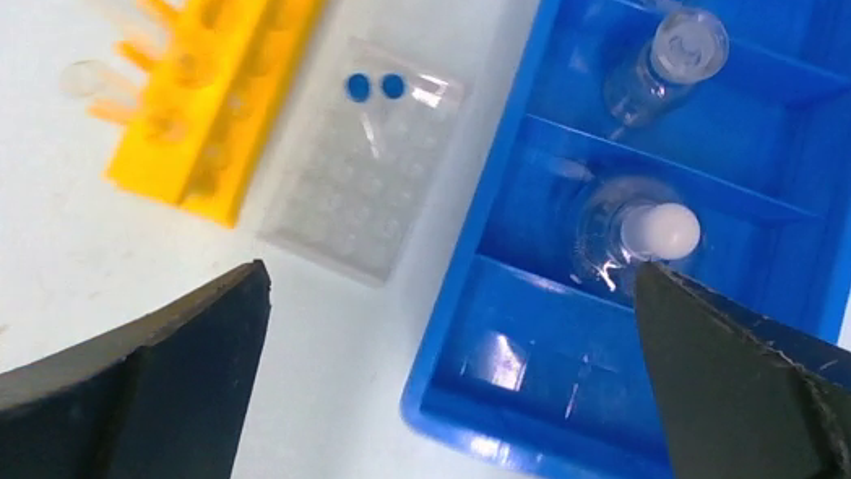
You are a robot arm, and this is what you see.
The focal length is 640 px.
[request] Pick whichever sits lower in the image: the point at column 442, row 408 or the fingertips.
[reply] In the image, the point at column 442, row 408 appears lower than the fingertips.
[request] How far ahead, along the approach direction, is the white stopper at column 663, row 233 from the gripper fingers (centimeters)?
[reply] Close to 9.8 centimeters.
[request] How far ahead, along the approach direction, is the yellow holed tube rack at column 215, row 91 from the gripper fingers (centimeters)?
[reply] Close to 16.1 centimeters.
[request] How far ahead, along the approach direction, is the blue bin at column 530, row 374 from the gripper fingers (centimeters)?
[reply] Close to 8.1 centimeters.
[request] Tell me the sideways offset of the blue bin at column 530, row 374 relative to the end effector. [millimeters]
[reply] 47 millimeters to the right to line up with the blue bin at column 530, row 374.
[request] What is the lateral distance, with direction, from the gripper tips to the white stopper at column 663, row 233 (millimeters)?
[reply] Approximately 100 millimeters to the right.
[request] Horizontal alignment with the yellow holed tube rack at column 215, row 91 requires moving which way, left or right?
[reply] Left, that's it.
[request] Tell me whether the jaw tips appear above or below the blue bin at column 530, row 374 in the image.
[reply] In the image, the jaw tips are above the blue bin at column 530, row 374.
